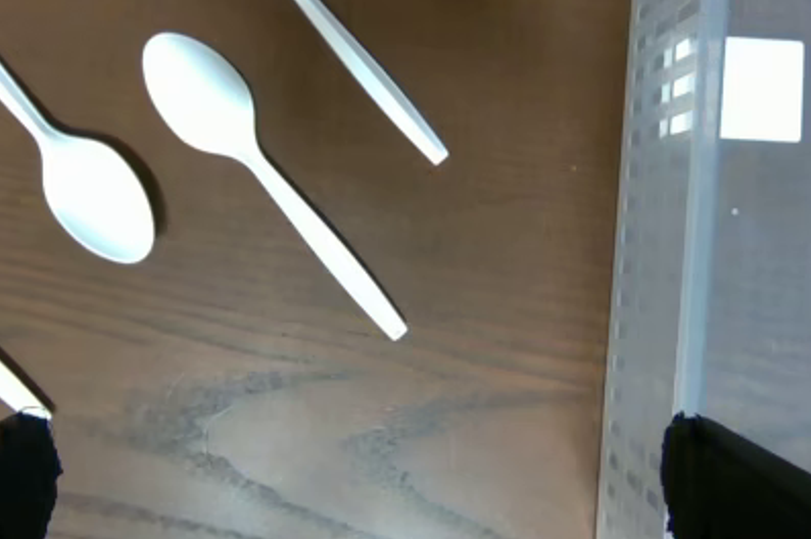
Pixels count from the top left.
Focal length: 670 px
[request] What's the sideways correction so the jaws line up with the white spoon at (199,92), in millimetres?
[reply] left 66
[request] Measured only along the gripper's pointing direction, how far away from the fingertips is the white spoon at (199,92), in millimetres?
[reply] 211
